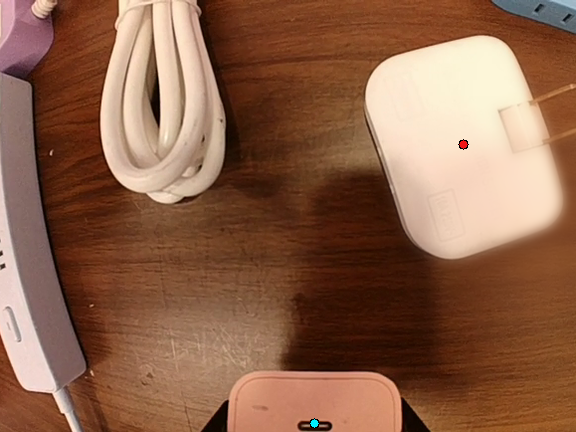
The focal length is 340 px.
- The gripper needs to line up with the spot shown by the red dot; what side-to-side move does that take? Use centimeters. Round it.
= right 4
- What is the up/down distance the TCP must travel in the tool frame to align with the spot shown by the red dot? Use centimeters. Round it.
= up 8
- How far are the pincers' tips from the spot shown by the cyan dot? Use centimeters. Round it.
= 2
